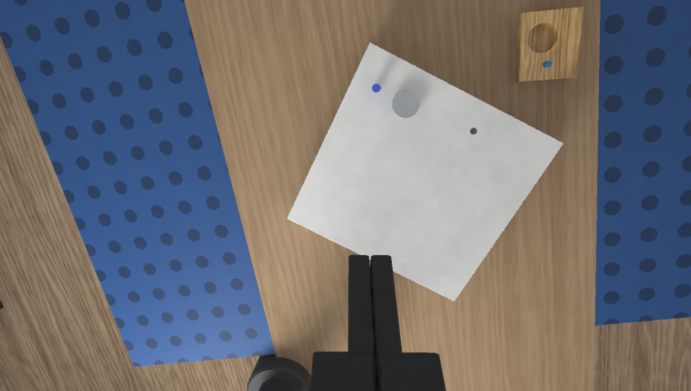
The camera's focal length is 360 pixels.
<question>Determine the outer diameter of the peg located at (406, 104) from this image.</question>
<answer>26 mm</answer>
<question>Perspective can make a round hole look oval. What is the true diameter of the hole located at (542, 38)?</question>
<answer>27 mm</answer>
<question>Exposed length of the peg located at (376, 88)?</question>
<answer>39 mm</answer>
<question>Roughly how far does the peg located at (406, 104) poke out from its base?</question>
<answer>7 mm</answer>
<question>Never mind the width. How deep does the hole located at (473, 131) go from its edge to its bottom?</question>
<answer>9 mm</answer>
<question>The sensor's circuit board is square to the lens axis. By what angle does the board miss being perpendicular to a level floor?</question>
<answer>73°</answer>
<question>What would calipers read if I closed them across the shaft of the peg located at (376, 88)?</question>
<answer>7 mm</answer>
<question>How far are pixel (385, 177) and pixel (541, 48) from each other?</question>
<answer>200 mm</answer>
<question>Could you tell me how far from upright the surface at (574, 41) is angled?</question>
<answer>90°</answer>
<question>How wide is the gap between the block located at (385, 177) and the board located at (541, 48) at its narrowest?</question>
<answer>34 mm</answer>
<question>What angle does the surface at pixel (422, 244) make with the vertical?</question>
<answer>90°</answer>
